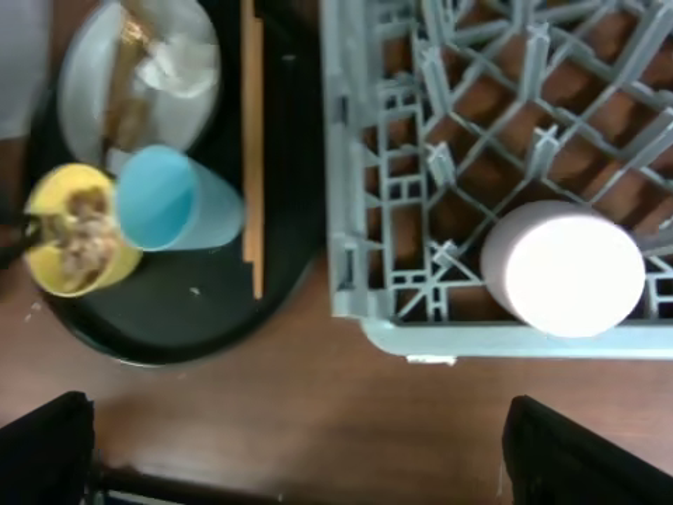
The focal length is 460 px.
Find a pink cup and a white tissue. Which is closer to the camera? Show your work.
Pink cup: at (560, 267), depth ≈ 20.4 cm
White tissue: at (181, 52), depth ≈ 38.8 cm
Depths: 20.4 < 38.8
Answer: pink cup
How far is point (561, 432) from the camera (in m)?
0.07
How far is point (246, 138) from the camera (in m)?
0.38
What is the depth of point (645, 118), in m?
0.28
